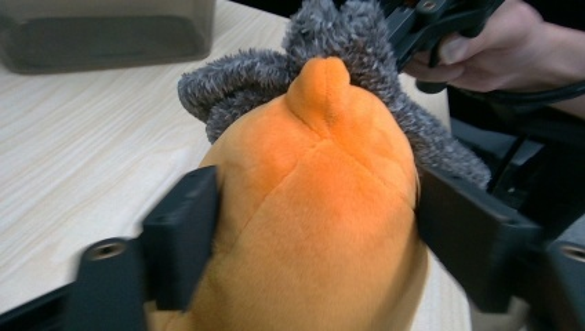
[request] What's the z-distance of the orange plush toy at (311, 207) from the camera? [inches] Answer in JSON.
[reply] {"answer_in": 3.2}
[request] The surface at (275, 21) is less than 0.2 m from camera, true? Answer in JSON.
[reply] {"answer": false}
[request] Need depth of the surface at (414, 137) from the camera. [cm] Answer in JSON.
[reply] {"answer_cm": 12.7}
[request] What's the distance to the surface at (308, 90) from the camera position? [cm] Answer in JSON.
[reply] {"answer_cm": 10.2}
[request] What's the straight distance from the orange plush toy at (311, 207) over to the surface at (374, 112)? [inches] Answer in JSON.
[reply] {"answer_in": 1.4}
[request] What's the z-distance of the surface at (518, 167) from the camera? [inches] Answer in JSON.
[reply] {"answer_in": 51.7}
